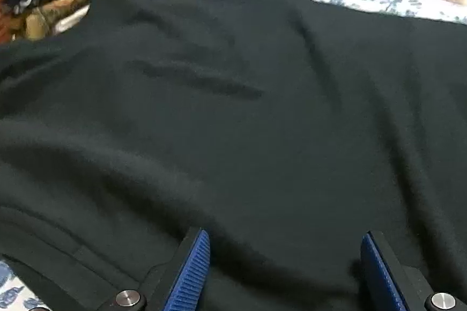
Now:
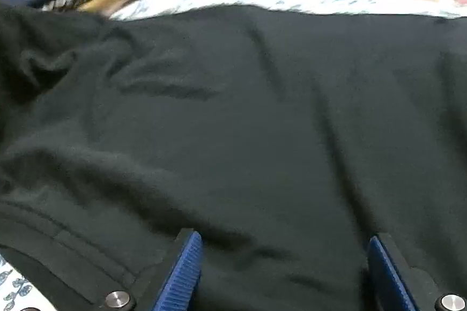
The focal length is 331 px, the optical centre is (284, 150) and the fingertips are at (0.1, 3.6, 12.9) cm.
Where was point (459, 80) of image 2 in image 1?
out of view
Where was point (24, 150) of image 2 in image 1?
[36, 145]
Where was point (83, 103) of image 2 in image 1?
[105, 92]
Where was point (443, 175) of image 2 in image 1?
out of view
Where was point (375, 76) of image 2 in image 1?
[435, 92]
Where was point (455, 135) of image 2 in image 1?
out of view
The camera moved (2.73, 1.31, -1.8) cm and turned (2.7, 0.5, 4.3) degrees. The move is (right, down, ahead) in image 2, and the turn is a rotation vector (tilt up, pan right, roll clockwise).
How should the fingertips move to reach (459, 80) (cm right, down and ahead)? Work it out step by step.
In image 1: out of view, so can't triangulate
Depth by eye: about 17.9 cm
Right of the camera: about 10.7 cm
Down from the camera: about -4.3 cm
Offset = (right, down, depth) - fingertips = (10.7, -4.3, 17.9) - (0.1, 3.6, 12.9) = (10.6, -7.9, 5.0) cm
Between the fingers? no
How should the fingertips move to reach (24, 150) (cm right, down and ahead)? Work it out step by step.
In image 1: (36, 145)
Lens distortion: too large to triangulate
Depth by eye: about 17.4 cm
Right of the camera: about -17.7 cm
Down from the camera: about 0.0 cm
Offset = (right, down, depth) - fingertips = (-17.7, 0.0, 17.4) - (0.1, 3.6, 12.9) = (-17.8, -3.6, 4.5) cm
Between the fingers? no
